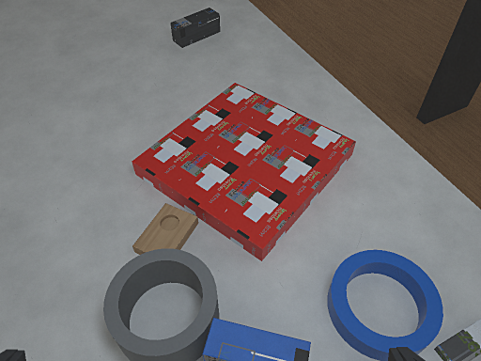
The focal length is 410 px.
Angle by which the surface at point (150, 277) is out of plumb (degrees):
0 deg
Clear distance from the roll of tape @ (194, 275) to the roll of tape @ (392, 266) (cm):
11 centimetres
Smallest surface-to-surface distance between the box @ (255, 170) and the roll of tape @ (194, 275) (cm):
6 centimetres
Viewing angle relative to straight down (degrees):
40 deg
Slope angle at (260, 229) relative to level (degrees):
0 deg
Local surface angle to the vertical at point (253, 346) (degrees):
90 deg
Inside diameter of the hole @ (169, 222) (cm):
2 centimetres
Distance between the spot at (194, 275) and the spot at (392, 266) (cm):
20 centimetres
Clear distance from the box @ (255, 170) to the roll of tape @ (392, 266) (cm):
7 centimetres
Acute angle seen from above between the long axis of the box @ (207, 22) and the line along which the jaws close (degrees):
39 deg
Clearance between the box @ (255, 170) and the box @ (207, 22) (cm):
16 centimetres
